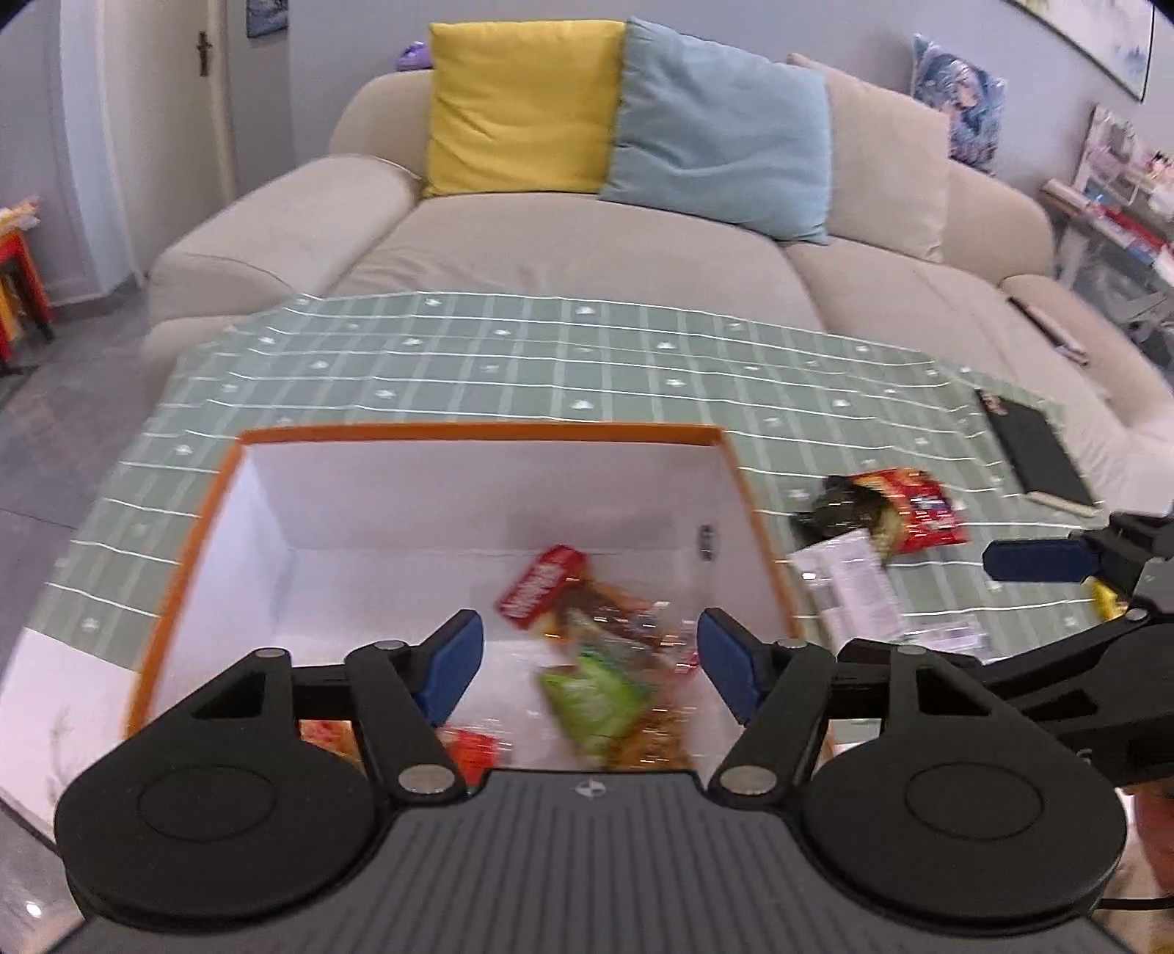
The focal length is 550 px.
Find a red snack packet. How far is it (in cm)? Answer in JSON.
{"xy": [560, 564], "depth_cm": 36.0}
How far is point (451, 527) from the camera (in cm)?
35.3
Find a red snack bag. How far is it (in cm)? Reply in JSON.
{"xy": [927, 514], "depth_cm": 40.8}
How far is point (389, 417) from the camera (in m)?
0.47
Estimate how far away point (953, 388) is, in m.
0.62
